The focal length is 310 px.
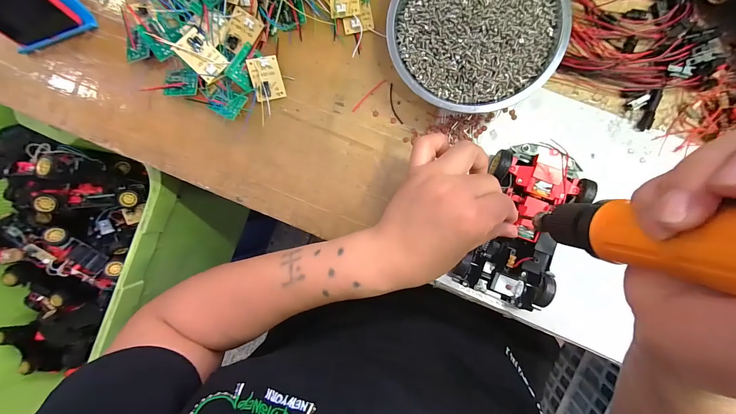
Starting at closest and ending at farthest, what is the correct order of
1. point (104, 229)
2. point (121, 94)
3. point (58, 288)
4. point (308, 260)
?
point (308, 260)
point (121, 94)
point (104, 229)
point (58, 288)

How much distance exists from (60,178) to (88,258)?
148 millimetres

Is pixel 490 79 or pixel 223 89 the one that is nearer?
pixel 490 79

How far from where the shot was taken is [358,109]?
31.9 cm

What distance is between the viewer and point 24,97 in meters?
0.358

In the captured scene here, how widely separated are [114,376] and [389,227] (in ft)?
0.673

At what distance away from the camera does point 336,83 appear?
321 mm

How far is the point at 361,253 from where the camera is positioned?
238 mm

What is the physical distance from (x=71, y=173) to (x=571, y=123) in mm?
577

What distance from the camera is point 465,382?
9.94 inches

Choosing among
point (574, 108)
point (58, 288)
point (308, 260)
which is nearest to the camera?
point (308, 260)

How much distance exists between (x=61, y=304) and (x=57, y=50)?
47.3 centimetres

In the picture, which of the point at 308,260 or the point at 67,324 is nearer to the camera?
the point at 308,260

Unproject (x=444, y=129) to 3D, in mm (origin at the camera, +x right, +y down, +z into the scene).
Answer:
(75, -76, 303)

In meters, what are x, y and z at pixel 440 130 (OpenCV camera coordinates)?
(0.071, -0.074, 0.304)

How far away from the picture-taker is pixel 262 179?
12.92 inches

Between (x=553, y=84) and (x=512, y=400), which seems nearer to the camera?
(x=512, y=400)

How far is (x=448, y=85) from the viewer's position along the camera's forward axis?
27.2cm

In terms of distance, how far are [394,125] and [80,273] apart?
1.754ft

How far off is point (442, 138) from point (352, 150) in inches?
4.15

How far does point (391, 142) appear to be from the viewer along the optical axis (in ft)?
1.032

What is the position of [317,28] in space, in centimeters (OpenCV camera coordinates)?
(-5.0, -17.8, 31.1)

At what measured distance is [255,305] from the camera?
0.259 meters
